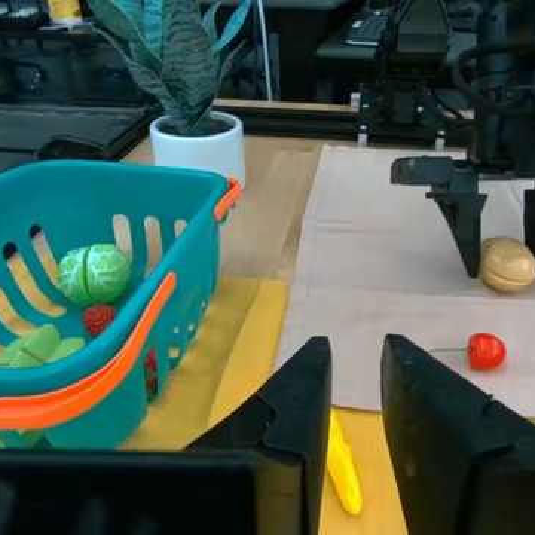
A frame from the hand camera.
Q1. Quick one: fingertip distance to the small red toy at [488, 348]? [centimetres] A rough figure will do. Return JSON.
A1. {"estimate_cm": 23}

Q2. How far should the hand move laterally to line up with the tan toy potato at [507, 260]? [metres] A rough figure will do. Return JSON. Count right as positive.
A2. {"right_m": 0.15}

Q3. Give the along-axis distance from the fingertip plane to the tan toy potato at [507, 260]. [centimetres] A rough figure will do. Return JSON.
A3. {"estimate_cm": 26}

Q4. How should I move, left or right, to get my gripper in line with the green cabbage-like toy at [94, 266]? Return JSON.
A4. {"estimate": "left"}

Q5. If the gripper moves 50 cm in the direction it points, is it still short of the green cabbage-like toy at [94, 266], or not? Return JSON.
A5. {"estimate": false}

